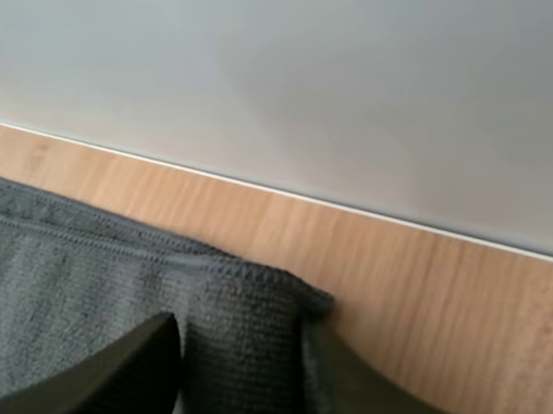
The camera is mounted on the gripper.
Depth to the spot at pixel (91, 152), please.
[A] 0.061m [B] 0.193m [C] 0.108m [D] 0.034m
B
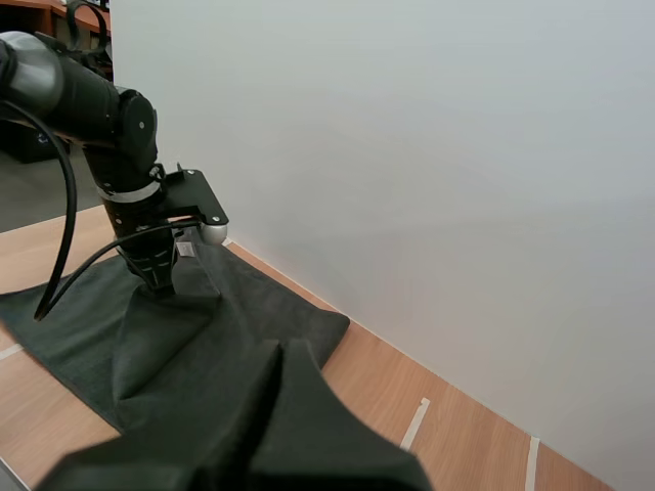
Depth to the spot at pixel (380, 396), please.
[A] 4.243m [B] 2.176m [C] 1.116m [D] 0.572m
D
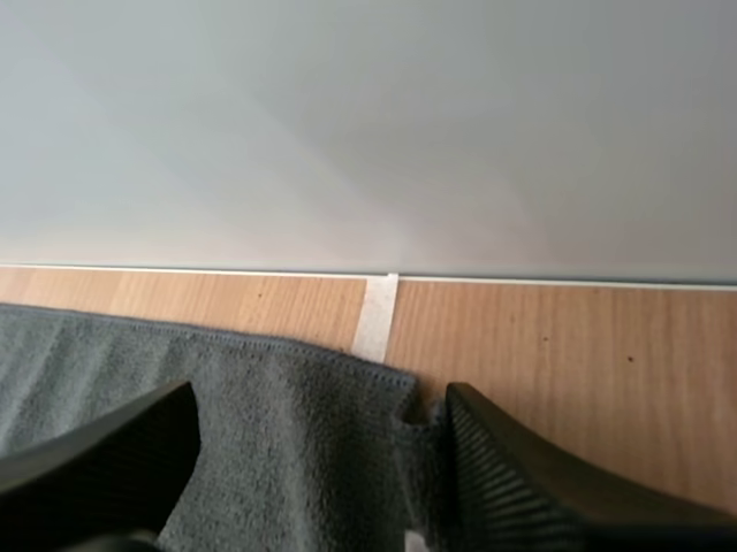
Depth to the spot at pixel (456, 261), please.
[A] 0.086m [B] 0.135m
B
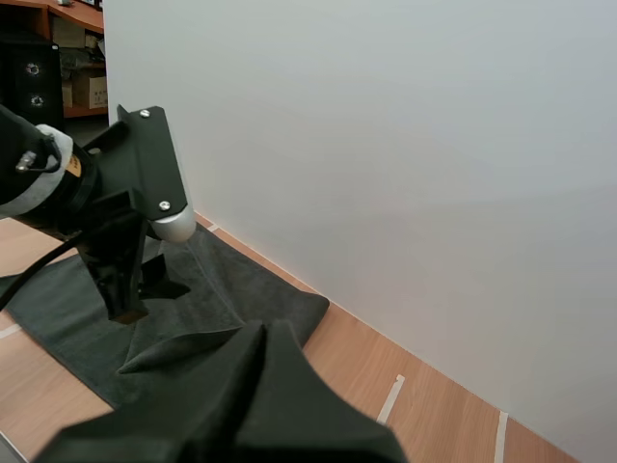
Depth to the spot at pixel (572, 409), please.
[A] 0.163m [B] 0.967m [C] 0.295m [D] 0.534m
D
